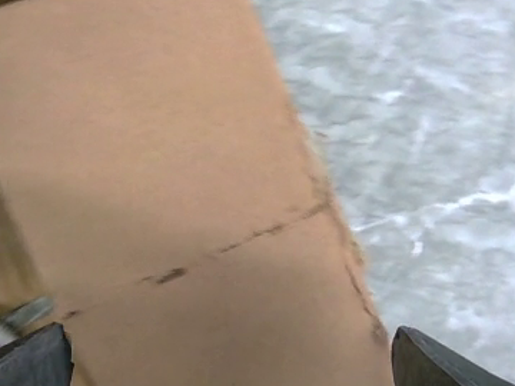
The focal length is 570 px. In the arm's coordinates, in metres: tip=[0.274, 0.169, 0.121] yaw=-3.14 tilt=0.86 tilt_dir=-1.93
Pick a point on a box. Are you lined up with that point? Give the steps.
Box: pixel (95, 149)
Spot straight below the gripper: (217, 325)
Error right in the image ≈ -0.032 m
Error up in the image ≈ 0.047 m
Image right, in the arm's axes = (cos(yaw), sin(yaw)) = (cos(-3.14), sin(-3.14)) = (-1.000, -0.002)
Image up, in the arm's axes = (-sin(yaw), cos(yaw)) = (0.002, -1.000)
Move = error right × image right + error up × image up = -0.032 × (-1.000, -0.002) + 0.047 × (0.002, -1.000) = (0.032, -0.047) m
Goal = tip + move = (0.274, 0.169) + (0.032, -0.047) = (0.306, 0.122) m
Length of the move = √(0.032² + (-0.047)²) = 0.057 m
Lined up (within 0.02 m)? 0.057 ≥ 0.02, so no
